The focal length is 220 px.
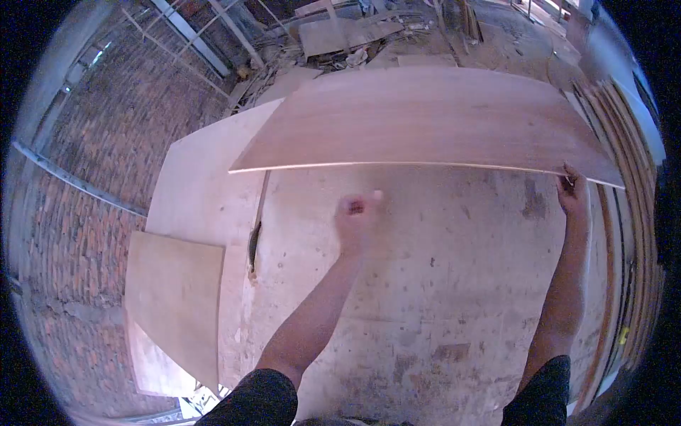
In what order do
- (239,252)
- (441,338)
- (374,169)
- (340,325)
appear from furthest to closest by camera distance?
(239,252) > (374,169) > (340,325) > (441,338)

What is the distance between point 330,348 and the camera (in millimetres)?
496

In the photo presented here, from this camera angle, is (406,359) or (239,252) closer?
(406,359)

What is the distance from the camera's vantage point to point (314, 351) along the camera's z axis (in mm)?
331

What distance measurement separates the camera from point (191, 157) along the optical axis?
35.91 inches

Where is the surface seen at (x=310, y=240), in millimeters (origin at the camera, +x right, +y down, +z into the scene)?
(-77, 72, 611)

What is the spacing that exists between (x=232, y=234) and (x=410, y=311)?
0.608 metres

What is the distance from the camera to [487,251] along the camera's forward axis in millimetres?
439

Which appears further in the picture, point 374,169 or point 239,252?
point 239,252

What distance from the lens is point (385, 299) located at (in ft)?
1.622

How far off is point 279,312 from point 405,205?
0.458 meters

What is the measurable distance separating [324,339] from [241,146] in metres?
0.720

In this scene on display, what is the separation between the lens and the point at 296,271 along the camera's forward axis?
0.594 meters

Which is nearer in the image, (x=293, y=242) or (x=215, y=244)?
(x=293, y=242)

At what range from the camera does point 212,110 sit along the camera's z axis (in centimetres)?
217.7

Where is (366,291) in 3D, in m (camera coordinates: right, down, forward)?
(0.070, 0.187, 0.512)

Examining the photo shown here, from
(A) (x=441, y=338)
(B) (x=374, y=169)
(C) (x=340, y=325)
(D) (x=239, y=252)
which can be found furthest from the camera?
(D) (x=239, y=252)

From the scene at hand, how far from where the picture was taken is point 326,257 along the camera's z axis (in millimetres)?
584

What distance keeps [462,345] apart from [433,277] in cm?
19.6

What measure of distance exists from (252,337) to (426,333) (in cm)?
50.9

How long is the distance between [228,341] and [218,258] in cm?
30.0

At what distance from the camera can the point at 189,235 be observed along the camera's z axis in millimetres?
784

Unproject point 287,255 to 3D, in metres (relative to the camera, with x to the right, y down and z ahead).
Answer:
(-0.146, 0.117, 0.615)
